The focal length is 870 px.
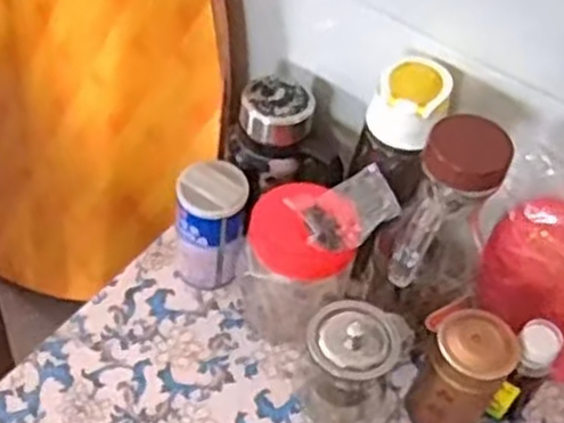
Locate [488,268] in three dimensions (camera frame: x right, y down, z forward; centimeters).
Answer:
(18.8, 5.2, 80.9)

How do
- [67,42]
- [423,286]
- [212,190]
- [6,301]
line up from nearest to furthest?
[212,190] → [423,286] → [67,42] → [6,301]

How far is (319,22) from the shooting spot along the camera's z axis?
806mm

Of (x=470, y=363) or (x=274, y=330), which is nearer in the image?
(x=470, y=363)

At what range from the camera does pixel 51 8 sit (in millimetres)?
956

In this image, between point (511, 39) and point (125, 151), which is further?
point (125, 151)

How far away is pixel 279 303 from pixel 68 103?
0.41 meters

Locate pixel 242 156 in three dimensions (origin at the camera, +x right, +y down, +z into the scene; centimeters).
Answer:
(-3.9, -5.3, 83.9)

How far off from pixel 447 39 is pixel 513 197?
0.505ft

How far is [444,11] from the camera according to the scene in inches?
28.79

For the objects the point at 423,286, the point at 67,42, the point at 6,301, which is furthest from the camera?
the point at 6,301

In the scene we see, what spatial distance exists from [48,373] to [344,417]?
0.27m

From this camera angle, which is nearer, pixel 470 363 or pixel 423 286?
pixel 470 363

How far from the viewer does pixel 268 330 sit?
818mm

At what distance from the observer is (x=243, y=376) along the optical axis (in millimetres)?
798

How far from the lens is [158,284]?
2.798 feet

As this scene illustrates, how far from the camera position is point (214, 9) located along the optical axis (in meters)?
0.80

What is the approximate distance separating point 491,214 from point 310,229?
183mm

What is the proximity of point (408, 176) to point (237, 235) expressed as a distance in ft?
0.54

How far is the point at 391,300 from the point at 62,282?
649mm

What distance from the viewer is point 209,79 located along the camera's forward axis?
2.830ft

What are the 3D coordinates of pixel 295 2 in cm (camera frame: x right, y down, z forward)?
(1.2, -19.2, 80.4)

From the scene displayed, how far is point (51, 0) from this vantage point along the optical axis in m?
0.95
